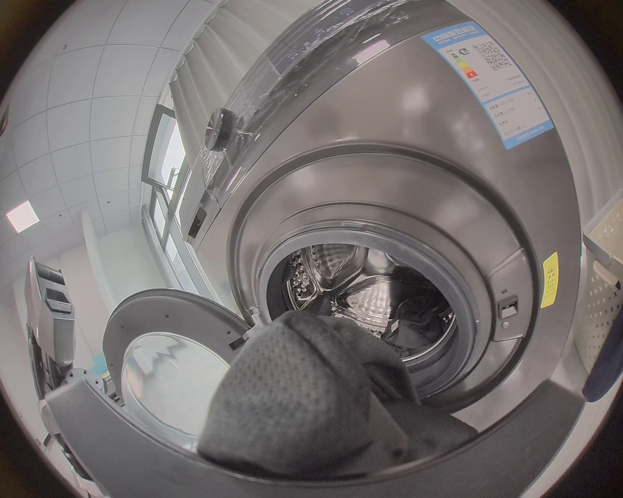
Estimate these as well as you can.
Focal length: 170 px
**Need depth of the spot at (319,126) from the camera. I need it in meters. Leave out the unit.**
0.129

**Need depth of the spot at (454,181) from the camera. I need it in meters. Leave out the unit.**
0.098

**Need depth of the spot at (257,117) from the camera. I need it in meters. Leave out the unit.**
0.146

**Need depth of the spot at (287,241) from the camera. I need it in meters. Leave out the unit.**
0.197

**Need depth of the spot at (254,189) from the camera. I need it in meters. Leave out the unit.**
0.191

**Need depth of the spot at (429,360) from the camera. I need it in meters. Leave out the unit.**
0.212

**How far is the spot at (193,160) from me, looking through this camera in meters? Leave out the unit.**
1.044

